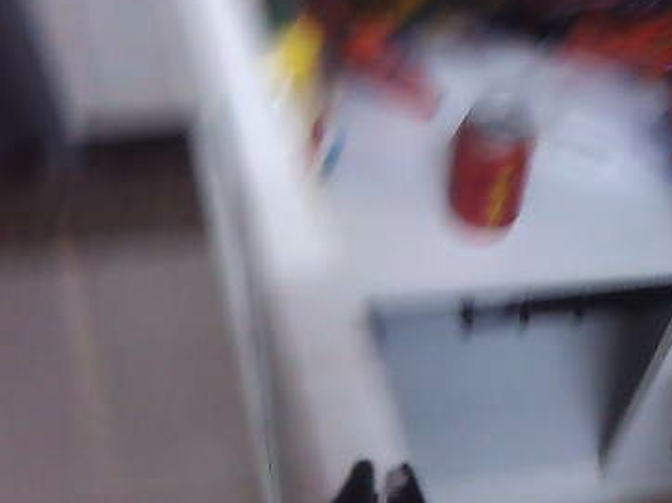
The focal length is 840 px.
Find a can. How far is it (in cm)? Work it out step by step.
Position in the image: (491, 171)
Endpoints: (475, 231), (502, 92)
Apparent size = √((502 - 475)² + (231 - 92)²) = 142 px
Actual size ≈ 12.4 cm
Distance = focal length × actual size / apparent size = 840 × 12.4 / 142 = 73.4 cm
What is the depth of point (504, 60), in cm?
90.0
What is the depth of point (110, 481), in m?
1.030
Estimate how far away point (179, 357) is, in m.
1.151
